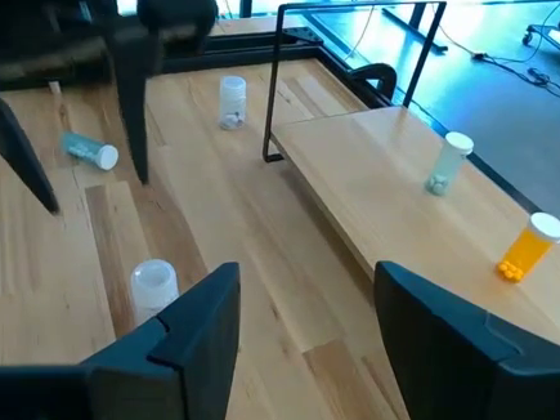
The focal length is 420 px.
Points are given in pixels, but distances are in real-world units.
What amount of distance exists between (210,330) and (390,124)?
1.596 feet

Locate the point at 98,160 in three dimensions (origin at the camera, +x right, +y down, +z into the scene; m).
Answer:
(-0.199, -0.054, 0.453)

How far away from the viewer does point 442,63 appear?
2.973 m

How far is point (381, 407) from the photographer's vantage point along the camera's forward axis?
1.035ft

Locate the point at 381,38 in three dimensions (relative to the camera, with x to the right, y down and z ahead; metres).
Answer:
(0.770, -1.305, 3.156)

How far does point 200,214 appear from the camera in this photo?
0.433 metres

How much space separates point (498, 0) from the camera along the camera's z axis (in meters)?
3.971

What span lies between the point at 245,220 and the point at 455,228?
0.676 ft

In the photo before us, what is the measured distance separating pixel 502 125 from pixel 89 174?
2579 millimetres

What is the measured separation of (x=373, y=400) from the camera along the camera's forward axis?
0.319 meters

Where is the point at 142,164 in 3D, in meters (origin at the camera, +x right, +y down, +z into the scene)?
(-0.083, -0.028, 0.251)

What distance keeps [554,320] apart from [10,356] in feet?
1.388

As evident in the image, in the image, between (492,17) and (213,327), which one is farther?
(492,17)

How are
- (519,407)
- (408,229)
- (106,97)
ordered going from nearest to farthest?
(519,407) → (408,229) → (106,97)

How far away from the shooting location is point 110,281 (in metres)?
0.362

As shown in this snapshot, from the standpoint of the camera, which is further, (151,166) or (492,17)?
(492,17)

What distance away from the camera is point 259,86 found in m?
0.637

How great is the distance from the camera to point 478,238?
15.48 inches

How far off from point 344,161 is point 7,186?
1.165 feet

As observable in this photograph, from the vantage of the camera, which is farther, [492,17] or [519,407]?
[492,17]

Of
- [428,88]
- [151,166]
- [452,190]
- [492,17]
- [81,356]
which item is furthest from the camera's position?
[492,17]

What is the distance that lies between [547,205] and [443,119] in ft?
2.458

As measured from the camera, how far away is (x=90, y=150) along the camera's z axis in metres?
0.457
